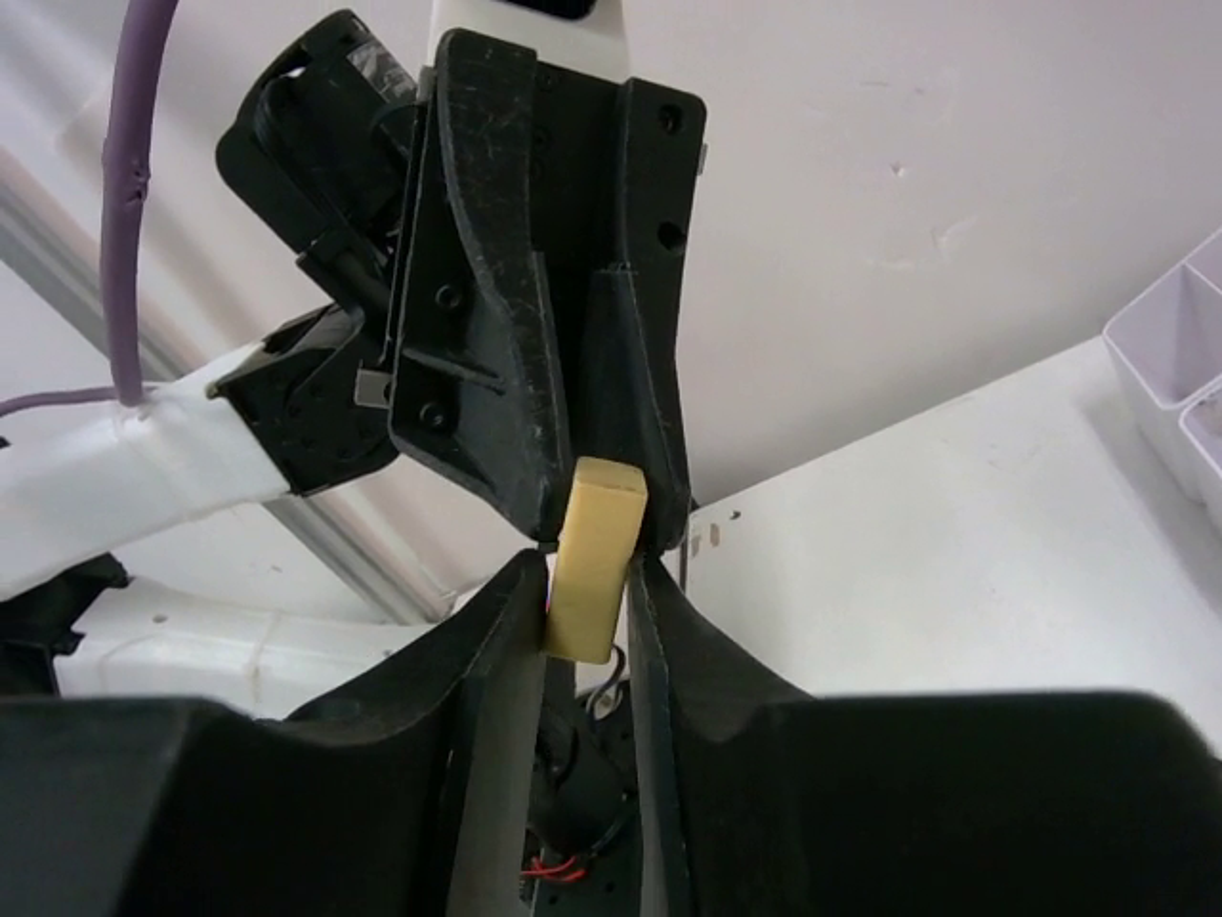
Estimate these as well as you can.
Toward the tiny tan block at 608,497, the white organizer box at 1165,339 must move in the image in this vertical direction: down.
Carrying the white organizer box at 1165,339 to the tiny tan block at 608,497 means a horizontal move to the left in the frame.
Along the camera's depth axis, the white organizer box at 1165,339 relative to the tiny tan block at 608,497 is farther.
